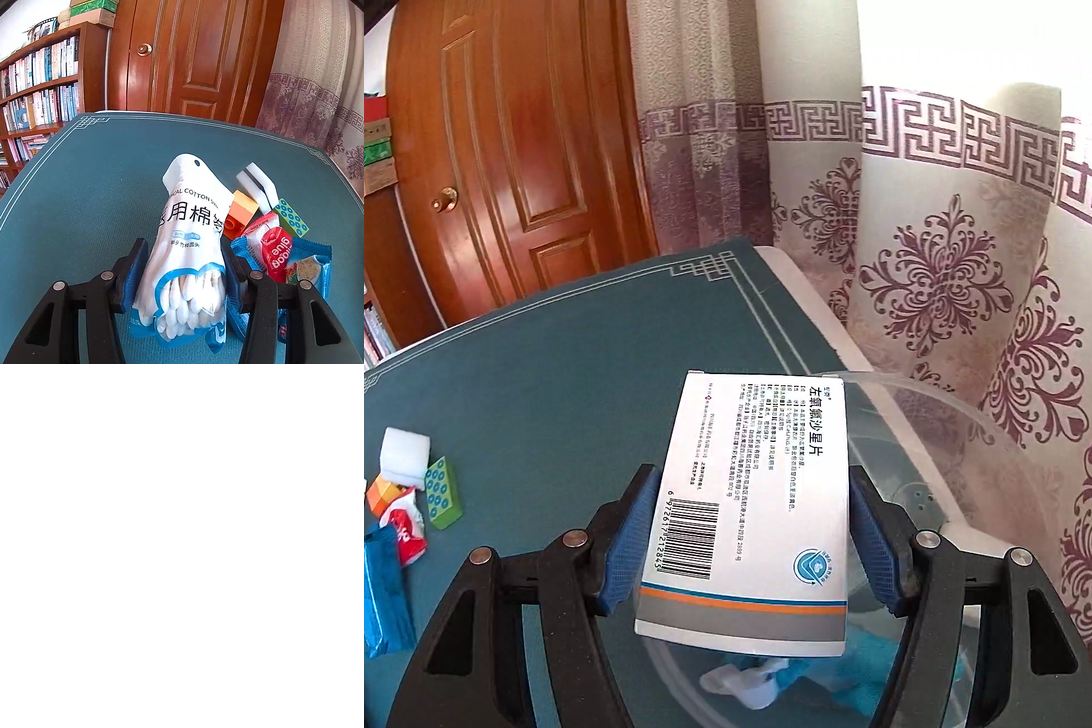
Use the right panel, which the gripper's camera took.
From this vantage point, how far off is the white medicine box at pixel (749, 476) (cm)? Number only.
10.8
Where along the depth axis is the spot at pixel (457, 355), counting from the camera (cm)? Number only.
35.6
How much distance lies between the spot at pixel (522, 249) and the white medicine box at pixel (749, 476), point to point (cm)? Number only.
98.4
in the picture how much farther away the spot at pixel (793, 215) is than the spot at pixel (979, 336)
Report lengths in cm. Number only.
14.3
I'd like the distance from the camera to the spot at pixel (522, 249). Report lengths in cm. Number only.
80.8
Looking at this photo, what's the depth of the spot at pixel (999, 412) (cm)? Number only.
16.4
